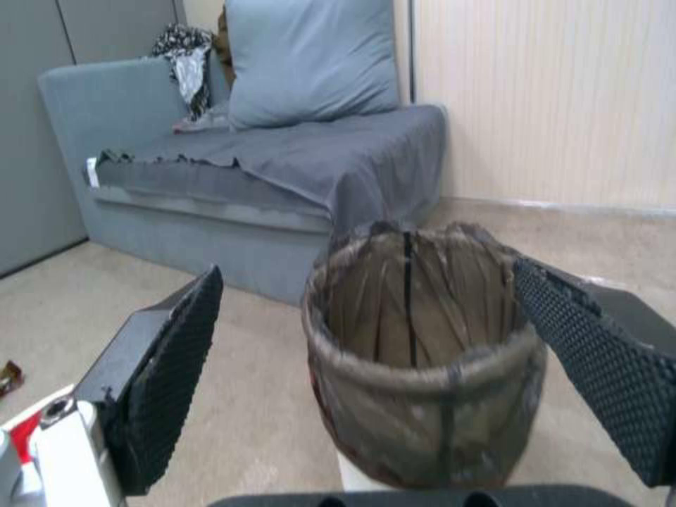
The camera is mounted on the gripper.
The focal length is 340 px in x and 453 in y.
Depth ordering question: the surface at (67, 148) in front of the surface at (663, 105) relative to the camera? (yes/no)
no
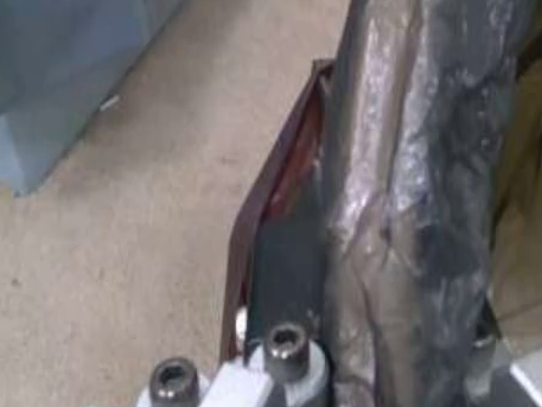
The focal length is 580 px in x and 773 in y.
Depth ordering question: the surface at (72, 246) in front of the surface at (80, 35) relative to the camera? (yes/no)
no
